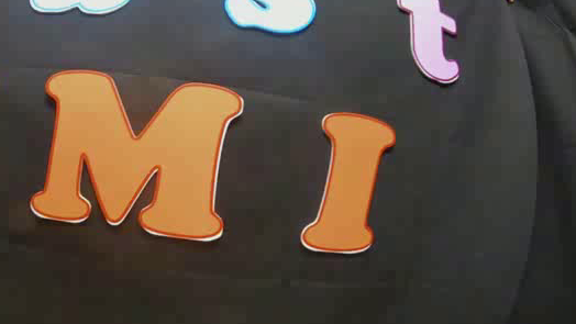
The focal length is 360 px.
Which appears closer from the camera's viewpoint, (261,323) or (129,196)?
(129,196)

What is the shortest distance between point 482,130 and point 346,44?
418 millimetres

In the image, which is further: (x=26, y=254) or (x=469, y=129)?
(x=469, y=129)

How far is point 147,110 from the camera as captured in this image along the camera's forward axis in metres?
0.598

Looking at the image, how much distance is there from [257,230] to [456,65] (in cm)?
67.6

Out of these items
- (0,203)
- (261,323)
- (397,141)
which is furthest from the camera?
(397,141)

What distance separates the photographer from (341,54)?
2.339ft

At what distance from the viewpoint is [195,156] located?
620mm

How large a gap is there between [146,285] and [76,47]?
549 mm

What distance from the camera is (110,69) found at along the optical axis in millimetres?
580

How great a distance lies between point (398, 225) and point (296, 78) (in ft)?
1.344

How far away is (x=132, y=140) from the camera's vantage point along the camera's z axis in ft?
1.928

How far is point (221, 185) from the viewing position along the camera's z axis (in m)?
0.634

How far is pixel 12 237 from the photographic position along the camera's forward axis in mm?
515

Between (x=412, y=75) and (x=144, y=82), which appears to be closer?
(x=144, y=82)

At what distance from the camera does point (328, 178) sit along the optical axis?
69.4 cm

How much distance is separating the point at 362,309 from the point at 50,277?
2.213ft

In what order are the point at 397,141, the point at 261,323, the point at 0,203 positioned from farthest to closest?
the point at 397,141 > the point at 261,323 > the point at 0,203

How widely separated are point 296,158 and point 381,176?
0.195 m

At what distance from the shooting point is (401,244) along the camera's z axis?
745 mm

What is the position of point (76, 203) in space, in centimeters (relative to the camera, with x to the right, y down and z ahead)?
(-38.4, 8.1, 55.7)

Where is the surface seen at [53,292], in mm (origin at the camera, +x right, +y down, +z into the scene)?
(-454, 290, 536)

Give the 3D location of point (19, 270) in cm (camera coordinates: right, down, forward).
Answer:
(-52.4, 23.8, 51.5)
